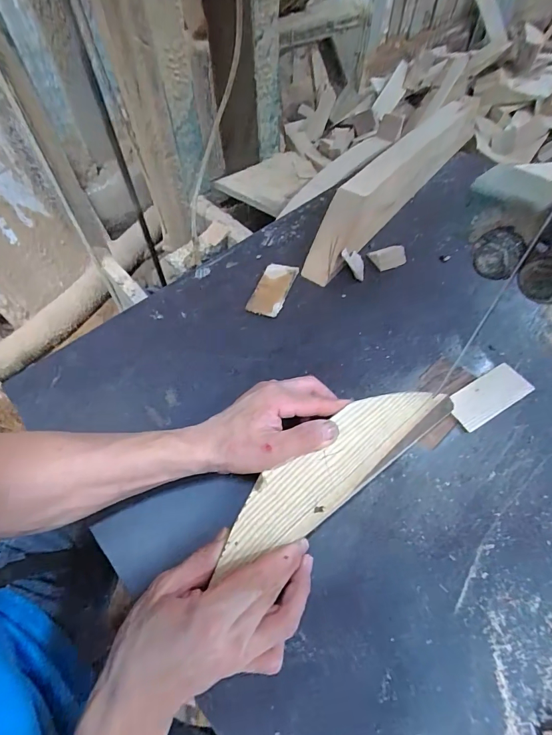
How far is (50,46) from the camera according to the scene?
1365mm

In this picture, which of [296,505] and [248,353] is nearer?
[296,505]

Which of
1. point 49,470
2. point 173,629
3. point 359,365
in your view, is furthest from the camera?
point 359,365

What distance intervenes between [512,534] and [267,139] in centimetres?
83.0

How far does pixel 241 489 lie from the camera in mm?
362

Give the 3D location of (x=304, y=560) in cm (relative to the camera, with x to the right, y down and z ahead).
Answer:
(2.3, 15.7, 31.0)

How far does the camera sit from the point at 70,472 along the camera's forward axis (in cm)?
29.7

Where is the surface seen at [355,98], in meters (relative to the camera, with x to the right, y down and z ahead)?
(0.185, -0.626, 0.888)

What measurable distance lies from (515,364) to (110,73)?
162.1cm

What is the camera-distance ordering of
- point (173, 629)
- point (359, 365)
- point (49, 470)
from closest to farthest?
point (173, 629), point (49, 470), point (359, 365)

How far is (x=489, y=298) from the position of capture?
48.1cm

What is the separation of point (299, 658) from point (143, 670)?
11.5cm

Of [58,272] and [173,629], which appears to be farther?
[58,272]

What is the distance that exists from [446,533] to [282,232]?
443mm

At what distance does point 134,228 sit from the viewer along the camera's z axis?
1545 millimetres

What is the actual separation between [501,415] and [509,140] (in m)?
0.67

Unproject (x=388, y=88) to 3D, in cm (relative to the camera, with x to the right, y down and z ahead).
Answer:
(25.2, -62.6, 85.7)

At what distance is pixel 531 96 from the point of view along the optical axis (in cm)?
80.0

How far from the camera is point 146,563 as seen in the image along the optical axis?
13.27 inches

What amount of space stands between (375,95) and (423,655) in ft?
3.40

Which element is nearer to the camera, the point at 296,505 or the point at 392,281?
the point at 296,505

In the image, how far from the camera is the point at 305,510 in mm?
306

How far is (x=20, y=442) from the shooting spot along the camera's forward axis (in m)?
0.30
